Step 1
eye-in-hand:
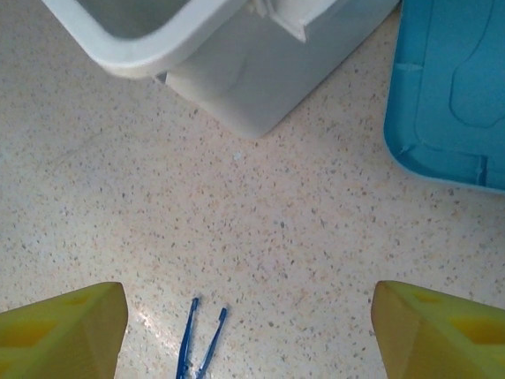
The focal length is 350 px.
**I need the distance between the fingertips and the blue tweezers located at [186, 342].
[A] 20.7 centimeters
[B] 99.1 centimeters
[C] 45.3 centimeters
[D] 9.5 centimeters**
[A]

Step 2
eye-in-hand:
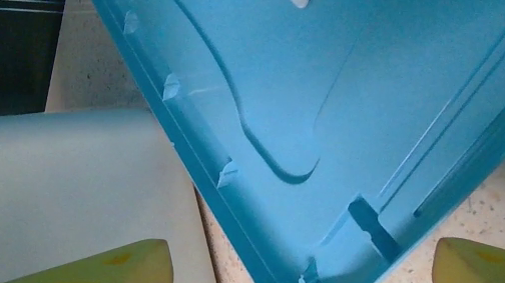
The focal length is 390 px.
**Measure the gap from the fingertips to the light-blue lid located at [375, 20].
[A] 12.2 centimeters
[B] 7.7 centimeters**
[B]

